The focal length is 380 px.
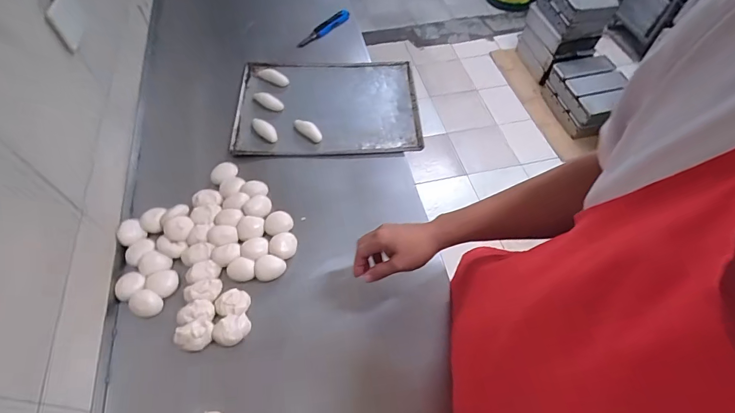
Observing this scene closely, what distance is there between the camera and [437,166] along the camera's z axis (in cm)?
195.0

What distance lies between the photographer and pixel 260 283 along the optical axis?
0.711 m

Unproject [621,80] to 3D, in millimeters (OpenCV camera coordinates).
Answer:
(1403, -694, 2080)

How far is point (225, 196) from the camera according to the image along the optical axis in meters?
0.796

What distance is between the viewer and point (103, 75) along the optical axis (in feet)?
3.637

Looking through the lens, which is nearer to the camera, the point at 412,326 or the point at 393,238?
the point at 393,238

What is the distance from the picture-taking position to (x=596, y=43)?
2.166 m

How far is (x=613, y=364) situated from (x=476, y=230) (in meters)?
0.347

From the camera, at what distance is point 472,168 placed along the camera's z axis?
1966 millimetres

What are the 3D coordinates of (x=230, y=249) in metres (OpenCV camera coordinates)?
(-0.263, 0.082, 0.723)

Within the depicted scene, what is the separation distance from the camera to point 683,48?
24.3cm

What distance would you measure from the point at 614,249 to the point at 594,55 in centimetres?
242.8

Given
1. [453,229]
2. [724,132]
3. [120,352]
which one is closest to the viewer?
[724,132]

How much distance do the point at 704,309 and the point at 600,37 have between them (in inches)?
100.06

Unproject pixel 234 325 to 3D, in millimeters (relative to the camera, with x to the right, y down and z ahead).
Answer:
(-229, 205, 648)

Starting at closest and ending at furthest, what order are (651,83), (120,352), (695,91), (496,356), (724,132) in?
(724,132), (695,91), (651,83), (496,356), (120,352)

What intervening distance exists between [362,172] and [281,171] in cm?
18.4

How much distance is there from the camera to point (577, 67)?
210.9 centimetres

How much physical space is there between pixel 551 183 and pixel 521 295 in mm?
233

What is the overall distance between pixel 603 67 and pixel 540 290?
2.359 meters

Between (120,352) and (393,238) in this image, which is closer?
(393,238)

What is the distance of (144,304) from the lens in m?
0.671
